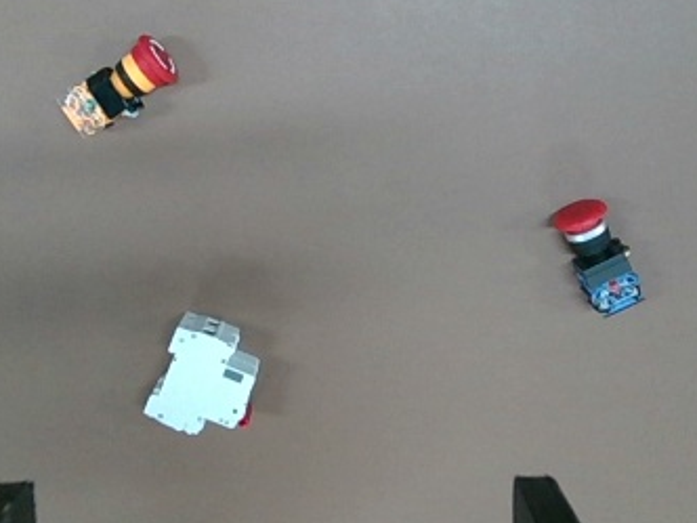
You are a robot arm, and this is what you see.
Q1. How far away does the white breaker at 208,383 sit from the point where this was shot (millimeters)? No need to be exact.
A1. 581

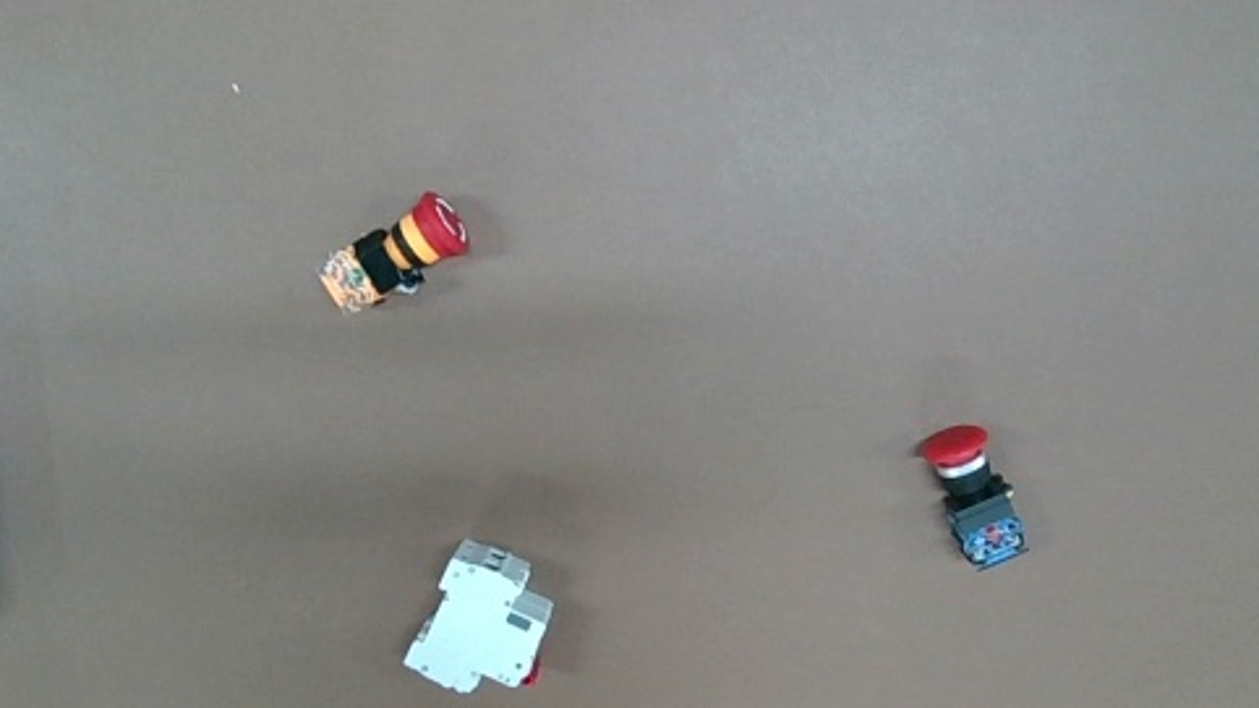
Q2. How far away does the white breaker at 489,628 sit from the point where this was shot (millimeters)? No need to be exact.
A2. 579

